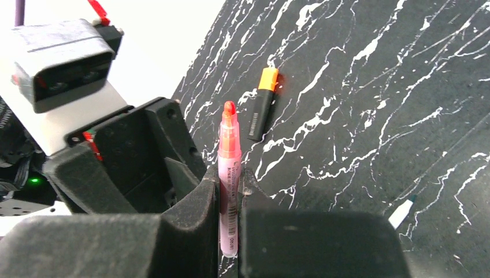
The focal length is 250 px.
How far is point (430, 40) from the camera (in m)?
0.228
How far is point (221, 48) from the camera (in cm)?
50.2
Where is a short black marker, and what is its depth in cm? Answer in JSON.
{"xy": [266, 89], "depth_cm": 35.2}
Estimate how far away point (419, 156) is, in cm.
21.2
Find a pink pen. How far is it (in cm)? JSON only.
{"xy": [229, 150], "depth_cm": 11.1}
